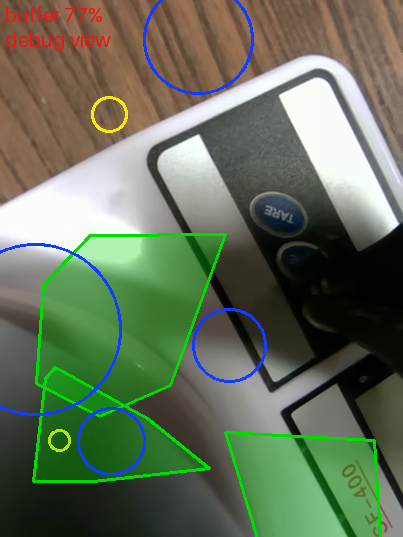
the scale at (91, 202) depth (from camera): 0.089 m.
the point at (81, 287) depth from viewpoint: 0.087 m.
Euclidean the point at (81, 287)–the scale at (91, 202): 0.021 m.
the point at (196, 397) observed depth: 0.089 m.
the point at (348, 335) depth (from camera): 0.071 m.
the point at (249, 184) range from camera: 0.093 m.
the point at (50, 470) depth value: 0.088 m.
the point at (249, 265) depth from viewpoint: 0.092 m.
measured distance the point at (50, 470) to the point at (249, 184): 0.088 m.
